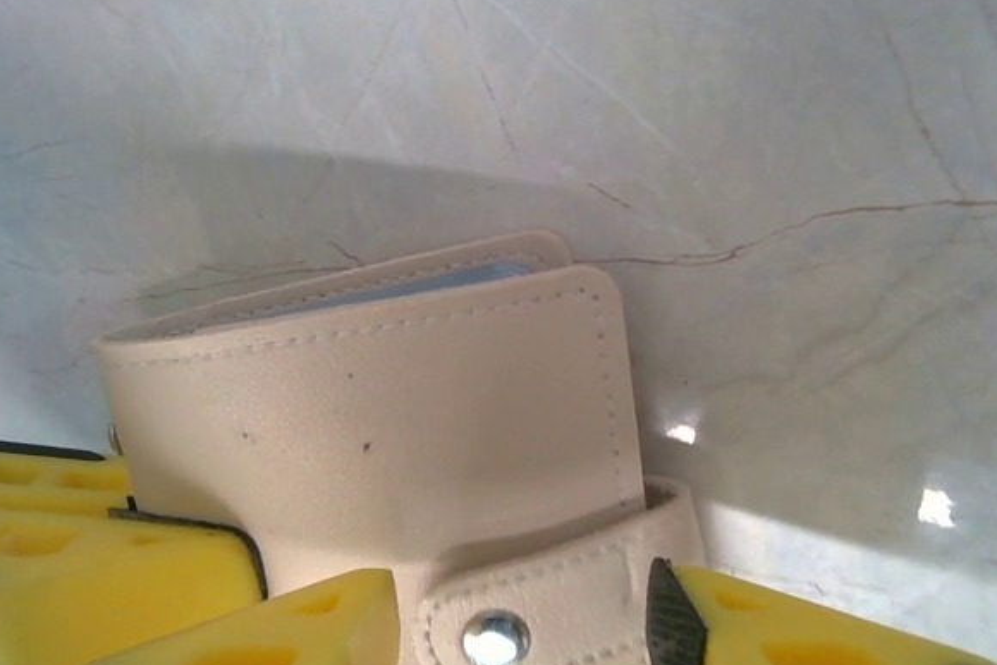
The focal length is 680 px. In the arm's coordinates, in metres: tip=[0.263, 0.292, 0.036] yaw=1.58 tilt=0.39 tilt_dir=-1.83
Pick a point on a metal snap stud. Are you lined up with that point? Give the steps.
Metal snap stud: pixel (497, 636)
Going straight down, the gripper lands at: (530, 592)
Offset right in the picture ≈ -0.004 m
Offset up in the picture ≈ -0.008 m
Picture right, in the arm's axes = (cos(yaw), sin(yaw)) = (cos(1.58), sin(1.58)) = (-0.009, 1.000)
Picture up, in the arm's axes = (-sin(yaw), cos(yaw)) = (-1.000, -0.009)
Move = offset right × picture right + offset up × picture up = -0.004 × (-0.009, 1.000) + (-0.008) × (-1.000, -0.009) = (0.008, -0.004) m
Target = tip + move = (0.263, 0.292) + (0.008, -0.004) = (0.271, 0.288) m
Length of the move = √(0.008² + (-0.004)²) = 0.009 m
Lined up (within 0.02 m)? 0.009 < 0.02, so yes
